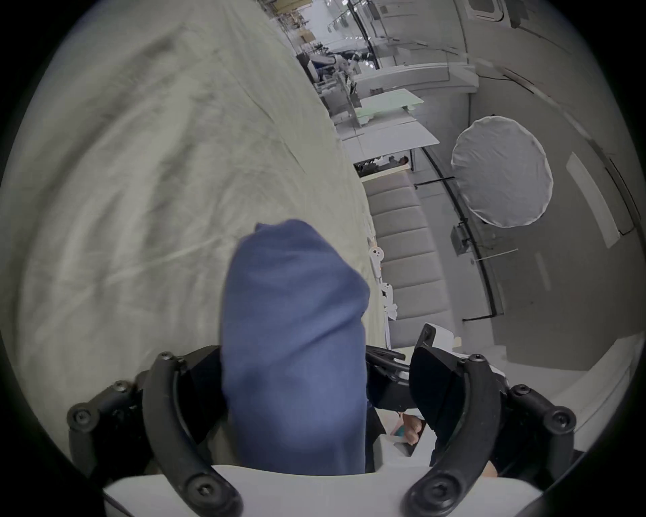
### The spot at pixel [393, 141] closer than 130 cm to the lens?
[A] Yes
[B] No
B

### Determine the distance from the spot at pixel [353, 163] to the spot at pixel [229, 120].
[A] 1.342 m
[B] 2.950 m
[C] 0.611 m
B

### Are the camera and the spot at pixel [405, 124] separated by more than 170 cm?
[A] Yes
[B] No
A

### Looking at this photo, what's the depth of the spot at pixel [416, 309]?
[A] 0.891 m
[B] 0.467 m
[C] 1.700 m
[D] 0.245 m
A

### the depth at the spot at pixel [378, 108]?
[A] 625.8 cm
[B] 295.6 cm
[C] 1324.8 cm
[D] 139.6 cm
B

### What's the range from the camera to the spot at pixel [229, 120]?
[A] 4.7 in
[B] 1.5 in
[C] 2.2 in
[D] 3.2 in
A

